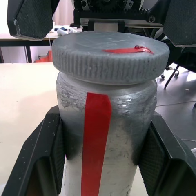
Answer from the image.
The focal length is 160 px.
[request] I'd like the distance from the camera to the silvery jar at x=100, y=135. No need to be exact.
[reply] It's 62 mm away.
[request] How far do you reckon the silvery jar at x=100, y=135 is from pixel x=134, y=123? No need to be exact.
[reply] Estimated: 14 mm.
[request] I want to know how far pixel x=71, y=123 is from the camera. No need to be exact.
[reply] I'd estimate 65 mm.
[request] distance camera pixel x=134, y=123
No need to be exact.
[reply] It's about 63 mm away.
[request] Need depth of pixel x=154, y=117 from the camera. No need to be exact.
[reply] Somewhere near 76 mm.
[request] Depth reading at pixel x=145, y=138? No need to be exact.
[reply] It's about 74 mm away.
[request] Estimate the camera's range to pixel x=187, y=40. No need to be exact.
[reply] 77 mm from the camera.
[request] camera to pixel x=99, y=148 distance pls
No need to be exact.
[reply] It's roughly 65 mm from the lens.
